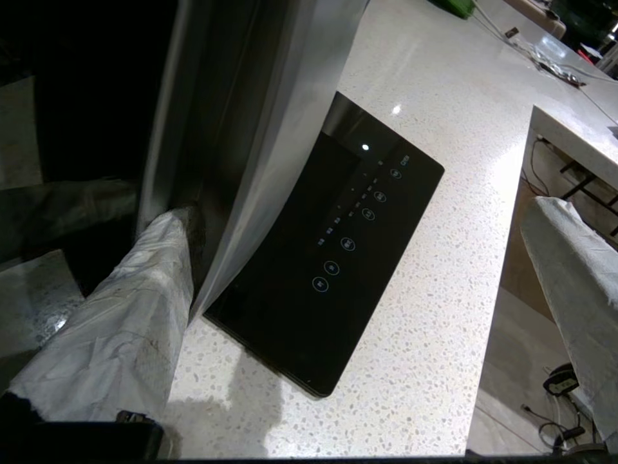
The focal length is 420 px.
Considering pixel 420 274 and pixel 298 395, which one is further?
pixel 420 274

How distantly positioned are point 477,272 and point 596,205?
198.5 cm

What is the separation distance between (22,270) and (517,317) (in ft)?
5.030

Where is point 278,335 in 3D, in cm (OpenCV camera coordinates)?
(-1.9, 6.5, 26.2)

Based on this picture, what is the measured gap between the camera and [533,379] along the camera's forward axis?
131.2cm

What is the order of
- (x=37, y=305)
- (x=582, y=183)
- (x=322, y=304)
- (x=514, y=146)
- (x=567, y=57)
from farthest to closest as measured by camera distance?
(x=582, y=183)
(x=567, y=57)
(x=514, y=146)
(x=322, y=304)
(x=37, y=305)

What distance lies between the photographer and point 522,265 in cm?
162.4

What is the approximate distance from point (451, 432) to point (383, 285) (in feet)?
0.368

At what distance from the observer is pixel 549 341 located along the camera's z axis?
1445 millimetres

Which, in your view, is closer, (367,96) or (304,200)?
(304,200)

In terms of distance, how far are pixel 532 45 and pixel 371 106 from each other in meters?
0.559

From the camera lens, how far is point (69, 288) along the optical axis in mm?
230

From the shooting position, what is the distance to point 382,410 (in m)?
0.264

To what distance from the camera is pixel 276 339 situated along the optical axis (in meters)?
0.261

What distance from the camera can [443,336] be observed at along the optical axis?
0.322 m

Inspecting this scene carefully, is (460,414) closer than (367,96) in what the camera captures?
Yes

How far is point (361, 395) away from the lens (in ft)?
0.871

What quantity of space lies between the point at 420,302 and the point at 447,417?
90 mm

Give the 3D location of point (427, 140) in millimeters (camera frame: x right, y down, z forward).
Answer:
(142, -109, 494)

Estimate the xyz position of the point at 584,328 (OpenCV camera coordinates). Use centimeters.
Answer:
(6.1, 2.1, 8.9)

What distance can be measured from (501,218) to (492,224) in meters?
0.020

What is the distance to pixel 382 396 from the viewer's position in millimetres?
271

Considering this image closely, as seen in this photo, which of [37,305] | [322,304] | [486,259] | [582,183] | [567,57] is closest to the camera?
[37,305]
